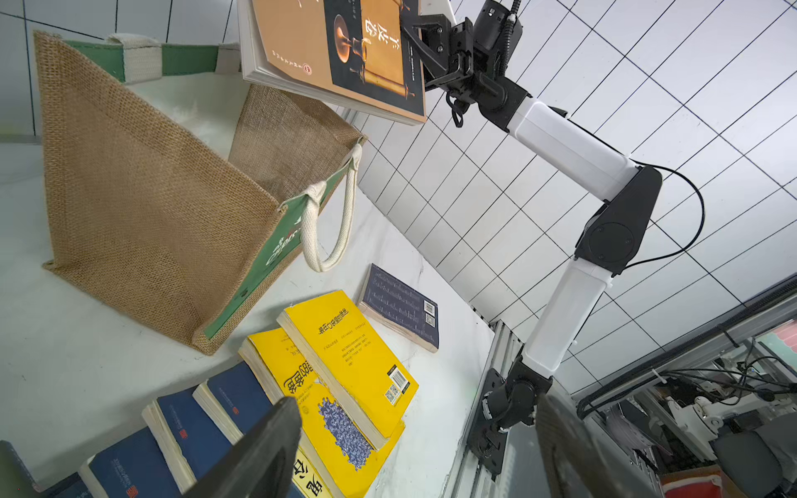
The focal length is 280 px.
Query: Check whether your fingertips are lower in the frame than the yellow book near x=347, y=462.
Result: no
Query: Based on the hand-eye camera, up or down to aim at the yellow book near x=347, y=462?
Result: down
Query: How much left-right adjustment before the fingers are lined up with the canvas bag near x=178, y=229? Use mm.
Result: left: 202 mm
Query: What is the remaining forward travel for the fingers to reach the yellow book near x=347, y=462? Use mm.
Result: 116 mm
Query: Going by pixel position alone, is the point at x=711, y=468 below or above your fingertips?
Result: below
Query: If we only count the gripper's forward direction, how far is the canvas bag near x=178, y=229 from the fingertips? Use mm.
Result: 161 mm
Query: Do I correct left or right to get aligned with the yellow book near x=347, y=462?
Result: left
